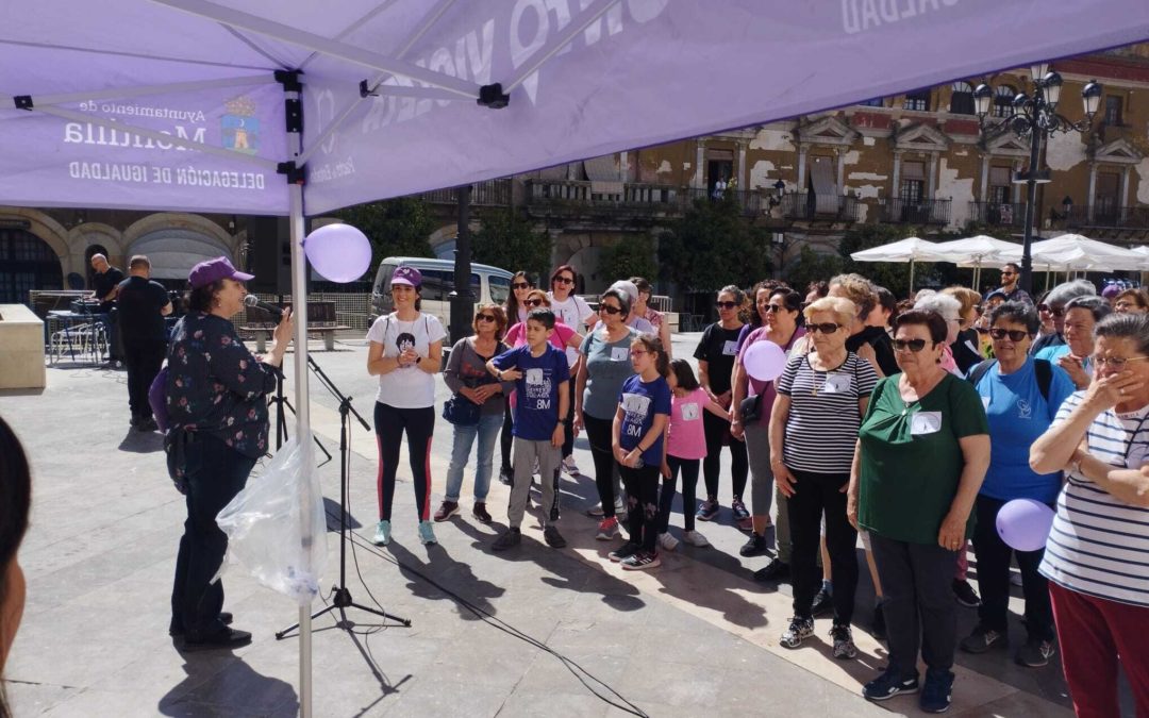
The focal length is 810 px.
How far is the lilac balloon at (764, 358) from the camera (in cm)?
489.5
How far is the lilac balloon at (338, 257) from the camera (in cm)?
338.1
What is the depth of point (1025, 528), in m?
3.41
